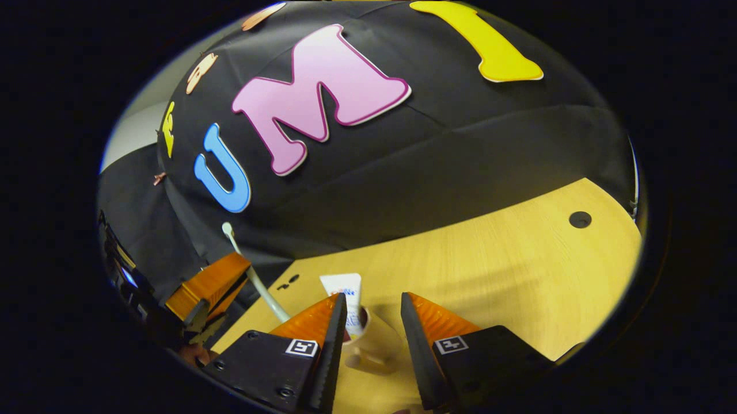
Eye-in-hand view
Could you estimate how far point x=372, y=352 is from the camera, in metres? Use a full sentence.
The depth of point x=372, y=352 is 0.157m.
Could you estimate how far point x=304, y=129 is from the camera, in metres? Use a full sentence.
The depth of point x=304, y=129 is 0.329m.
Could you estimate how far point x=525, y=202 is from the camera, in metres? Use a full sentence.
The depth of point x=525, y=202 is 0.333m.
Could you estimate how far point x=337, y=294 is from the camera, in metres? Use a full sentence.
The depth of point x=337, y=294 is 0.136m.
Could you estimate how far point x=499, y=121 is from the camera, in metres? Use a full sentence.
The depth of point x=499, y=121 is 0.235m.
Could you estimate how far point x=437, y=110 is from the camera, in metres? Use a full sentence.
The depth of point x=437, y=110 is 0.260m.
